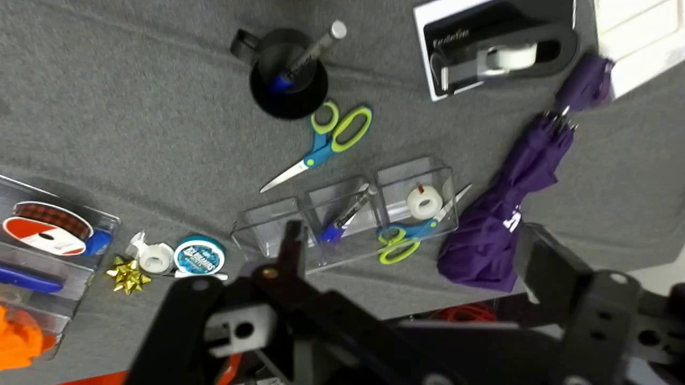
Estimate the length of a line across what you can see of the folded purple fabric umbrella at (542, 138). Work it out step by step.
Physical span ~ 41.1 cm
Edges: (468, 286), (584, 56)
Apparent span = sqrt((584 - 468)**2 + (286 - 56)**2) = 258 px
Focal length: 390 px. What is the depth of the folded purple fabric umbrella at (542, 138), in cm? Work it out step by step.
Distance = focal length * physical span / apparent span = 390 * 41.1 / 258 = 62.1 cm
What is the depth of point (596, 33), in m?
0.528
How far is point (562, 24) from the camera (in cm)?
43.7
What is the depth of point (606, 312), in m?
0.093
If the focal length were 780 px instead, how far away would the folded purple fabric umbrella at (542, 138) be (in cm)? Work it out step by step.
Distance = focal length * physical span / apparent span = 780 * 41.1 / 258 = 124.3 cm
